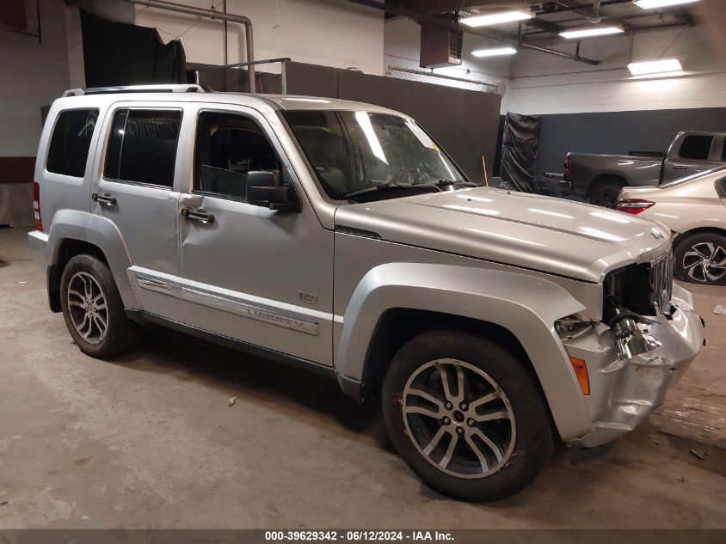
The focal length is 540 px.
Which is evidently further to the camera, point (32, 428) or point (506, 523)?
point (32, 428)

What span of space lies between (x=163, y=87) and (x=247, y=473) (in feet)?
8.82

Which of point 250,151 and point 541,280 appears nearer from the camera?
point 541,280

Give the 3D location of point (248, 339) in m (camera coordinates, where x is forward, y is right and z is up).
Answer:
(3.35, -0.71, -0.42)

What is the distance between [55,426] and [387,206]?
8.01 feet

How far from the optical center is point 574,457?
95.0 inches

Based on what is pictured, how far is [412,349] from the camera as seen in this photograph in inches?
104

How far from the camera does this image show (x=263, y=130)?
3.17m

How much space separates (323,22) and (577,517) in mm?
10365

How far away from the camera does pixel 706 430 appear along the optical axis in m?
3.40

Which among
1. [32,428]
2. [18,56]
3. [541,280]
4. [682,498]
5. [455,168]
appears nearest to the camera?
[541,280]

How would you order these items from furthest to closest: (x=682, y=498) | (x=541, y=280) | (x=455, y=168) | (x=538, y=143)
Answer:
(x=538, y=143)
(x=455, y=168)
(x=682, y=498)
(x=541, y=280)

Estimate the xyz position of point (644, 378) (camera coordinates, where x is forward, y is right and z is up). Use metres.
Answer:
(2.38, 1.23, -0.47)

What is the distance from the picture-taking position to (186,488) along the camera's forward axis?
2.77 meters

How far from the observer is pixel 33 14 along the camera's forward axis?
34.8 feet

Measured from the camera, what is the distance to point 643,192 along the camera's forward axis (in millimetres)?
7263

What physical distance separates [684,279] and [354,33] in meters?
7.88

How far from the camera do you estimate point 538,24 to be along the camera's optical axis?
48.7ft

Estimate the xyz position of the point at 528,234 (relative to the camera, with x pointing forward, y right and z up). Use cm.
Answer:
(253, 77, 18)

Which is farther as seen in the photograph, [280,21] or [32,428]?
[280,21]

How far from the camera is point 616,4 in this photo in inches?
530

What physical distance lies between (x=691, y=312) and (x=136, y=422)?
11.0ft

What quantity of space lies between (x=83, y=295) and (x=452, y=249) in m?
3.20
